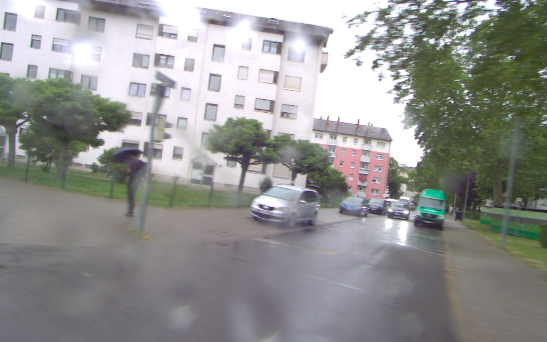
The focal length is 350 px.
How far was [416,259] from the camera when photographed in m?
10.6

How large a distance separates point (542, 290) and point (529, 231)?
904 inches

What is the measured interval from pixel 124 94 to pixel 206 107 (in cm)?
813

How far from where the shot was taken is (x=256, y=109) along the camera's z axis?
124ft

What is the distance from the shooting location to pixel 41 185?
14.6 meters

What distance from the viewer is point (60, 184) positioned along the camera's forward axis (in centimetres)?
1502

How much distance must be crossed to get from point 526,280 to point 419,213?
674 inches

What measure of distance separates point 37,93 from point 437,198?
2551 centimetres

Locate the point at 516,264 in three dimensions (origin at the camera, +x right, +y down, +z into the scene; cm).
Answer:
(780, 290, 1120)

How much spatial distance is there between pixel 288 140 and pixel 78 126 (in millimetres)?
15366

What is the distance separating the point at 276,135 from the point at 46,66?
74.1 feet

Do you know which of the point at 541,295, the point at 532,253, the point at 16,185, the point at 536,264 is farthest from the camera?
the point at 532,253

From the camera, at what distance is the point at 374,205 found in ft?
121

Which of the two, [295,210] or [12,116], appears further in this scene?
[12,116]

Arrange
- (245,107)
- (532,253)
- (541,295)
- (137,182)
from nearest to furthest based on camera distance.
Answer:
(541,295) < (137,182) < (532,253) < (245,107)

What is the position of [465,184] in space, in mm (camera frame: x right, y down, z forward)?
(31790, 2112, 58159)

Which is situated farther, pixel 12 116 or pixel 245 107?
pixel 245 107

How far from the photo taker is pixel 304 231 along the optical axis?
44.9ft

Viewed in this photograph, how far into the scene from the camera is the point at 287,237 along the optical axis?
11703 mm

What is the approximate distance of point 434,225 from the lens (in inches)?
978

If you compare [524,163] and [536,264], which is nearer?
[536,264]

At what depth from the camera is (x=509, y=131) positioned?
87.1 ft

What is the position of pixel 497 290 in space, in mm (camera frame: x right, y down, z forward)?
(4602, 2369, 7122)
